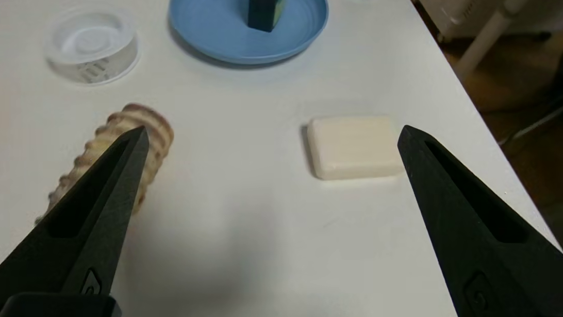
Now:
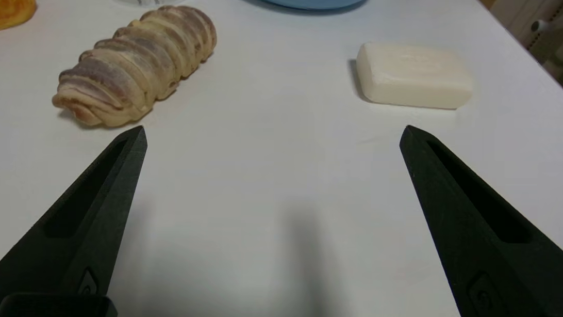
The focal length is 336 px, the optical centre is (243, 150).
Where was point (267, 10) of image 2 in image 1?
[217, 67]
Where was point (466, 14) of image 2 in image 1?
[408, 38]
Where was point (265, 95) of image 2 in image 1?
[227, 188]
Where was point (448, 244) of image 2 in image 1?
on the gripper
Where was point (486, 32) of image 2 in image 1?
[426, 62]
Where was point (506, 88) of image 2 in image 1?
[441, 137]
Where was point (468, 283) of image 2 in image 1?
on the gripper
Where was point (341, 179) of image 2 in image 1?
[300, 277]
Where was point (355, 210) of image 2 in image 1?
[313, 309]
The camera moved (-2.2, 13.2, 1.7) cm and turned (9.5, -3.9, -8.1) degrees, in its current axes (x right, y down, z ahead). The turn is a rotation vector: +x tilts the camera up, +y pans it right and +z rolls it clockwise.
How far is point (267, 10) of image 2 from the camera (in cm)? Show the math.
Match in image 1: (217, 67)
Lens distortion: small
Without the rotation = (217, 67) rotated by (-9.5, 3.9, 8.1) degrees = (248, 123)
Shift in y = 123 - 10 = 113 px
Pixels from centre = 123 - 150 = -27 px
Depth = (focal length × move down - pixels from centre × move ahead) / shift = (336 × 13.2 - (-27) × 1.7) / 113 = (4435.2 - (-45.9)) / 113 = 4481.1 / 113 = 39.7 cm
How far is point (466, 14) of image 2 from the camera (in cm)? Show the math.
Match in image 1: (408, 38)
Lens distortion: small
Without the rotation = (408, 38) rotated by (-9.5, 3.9, 8.1) degrees = (441, 120)
Shift in y = 120 - 14 = 106 px
Pixels from centre = 120 - 150 = -30 px
Depth = (focal length × move down - pixels from centre × move ahead) / shift = (336 × 13.2 - (-30) × 1.7) / 106 = (4435.2 - (-51)) / 106 = 4486.2 / 106 = 42.3 cm
